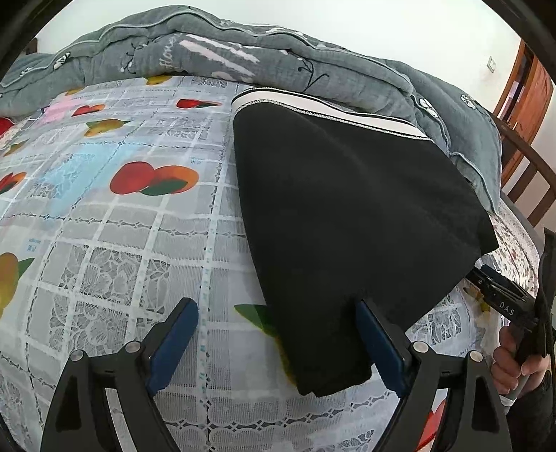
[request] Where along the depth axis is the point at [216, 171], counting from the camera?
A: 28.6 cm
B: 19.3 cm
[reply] B
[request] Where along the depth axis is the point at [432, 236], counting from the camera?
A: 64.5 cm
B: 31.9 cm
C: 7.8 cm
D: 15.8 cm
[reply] D
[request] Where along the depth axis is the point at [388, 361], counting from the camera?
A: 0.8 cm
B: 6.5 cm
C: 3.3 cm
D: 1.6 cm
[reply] B
